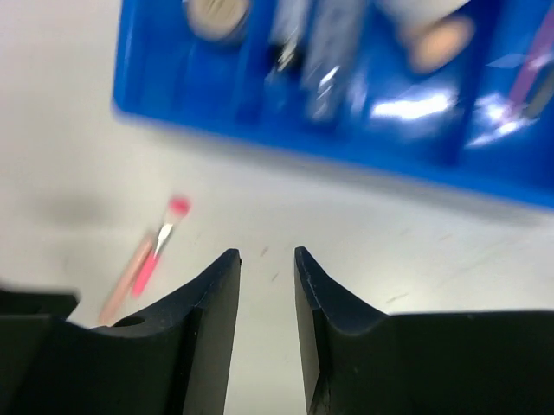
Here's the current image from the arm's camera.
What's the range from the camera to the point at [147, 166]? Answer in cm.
35.5
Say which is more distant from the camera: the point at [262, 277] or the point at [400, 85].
point at [262, 277]
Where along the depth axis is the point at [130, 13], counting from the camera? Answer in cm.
25.0
